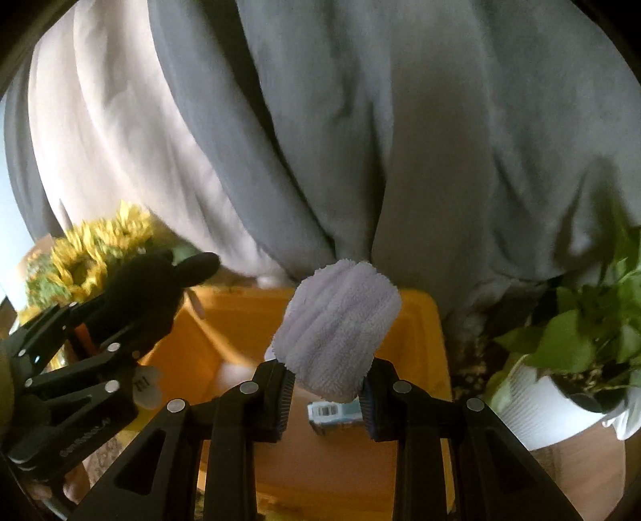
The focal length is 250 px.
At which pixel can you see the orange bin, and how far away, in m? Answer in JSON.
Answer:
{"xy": [236, 320], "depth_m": 0.264}

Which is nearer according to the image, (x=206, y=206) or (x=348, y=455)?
(x=348, y=455)

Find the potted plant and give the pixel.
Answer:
[577,353]

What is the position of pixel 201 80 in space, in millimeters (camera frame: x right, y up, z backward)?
(-105, 167, -143)

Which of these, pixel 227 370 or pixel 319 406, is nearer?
pixel 319 406

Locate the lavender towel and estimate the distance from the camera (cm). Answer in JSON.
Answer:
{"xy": [341, 328], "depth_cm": 9.2}

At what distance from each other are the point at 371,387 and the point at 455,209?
0.150 meters

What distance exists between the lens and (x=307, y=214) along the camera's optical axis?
24.3cm

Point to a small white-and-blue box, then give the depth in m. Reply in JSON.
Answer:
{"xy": [334, 412], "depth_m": 0.211}

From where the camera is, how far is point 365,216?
0.790ft

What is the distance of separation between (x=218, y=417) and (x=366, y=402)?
0.051 metres

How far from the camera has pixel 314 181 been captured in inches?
8.63

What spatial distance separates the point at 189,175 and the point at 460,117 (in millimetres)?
328

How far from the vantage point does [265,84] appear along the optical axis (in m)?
0.160

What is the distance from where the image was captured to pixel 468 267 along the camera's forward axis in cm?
21.3

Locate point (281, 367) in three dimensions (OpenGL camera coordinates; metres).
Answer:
(-0.016, -0.036, -0.090)

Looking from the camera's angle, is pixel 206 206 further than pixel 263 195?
Yes

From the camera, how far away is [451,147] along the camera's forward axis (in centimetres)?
13.2

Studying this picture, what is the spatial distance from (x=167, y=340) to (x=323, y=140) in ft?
0.868

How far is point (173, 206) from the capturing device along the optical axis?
0.905 ft

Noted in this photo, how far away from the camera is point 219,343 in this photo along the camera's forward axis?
302 millimetres
